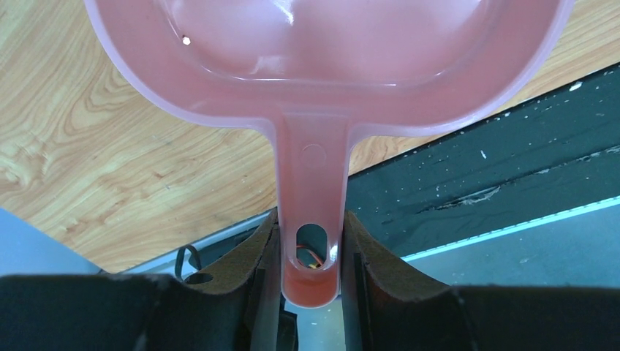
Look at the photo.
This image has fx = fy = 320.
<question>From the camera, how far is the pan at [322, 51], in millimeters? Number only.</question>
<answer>117</answer>
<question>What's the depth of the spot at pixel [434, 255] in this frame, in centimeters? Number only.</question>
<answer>33.0</answer>
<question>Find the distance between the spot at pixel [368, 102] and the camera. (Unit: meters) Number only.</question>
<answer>0.113</answer>
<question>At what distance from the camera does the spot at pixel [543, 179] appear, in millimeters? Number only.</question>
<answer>253</answer>
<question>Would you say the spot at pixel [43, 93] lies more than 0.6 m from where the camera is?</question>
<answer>no</answer>
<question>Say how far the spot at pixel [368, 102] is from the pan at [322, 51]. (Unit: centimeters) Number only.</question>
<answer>2.6</answer>
